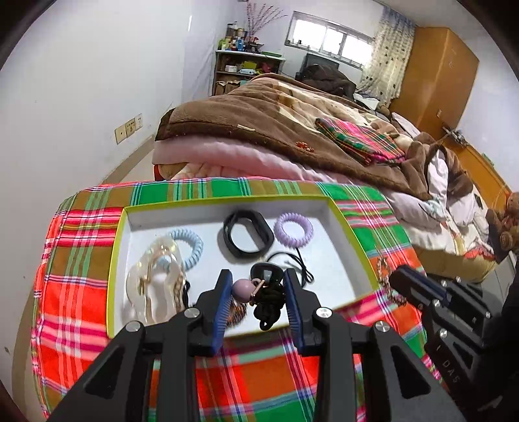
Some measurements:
1. Which way must the camera pan, left or right, for the plaid cloth @ [366, 145] to leave the frame without ever passing the middle?
Left
2. Which of the black wristband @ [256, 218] or the pink bead @ [244, 287] could a straight wire from the camera reach using the shorter length?
The pink bead
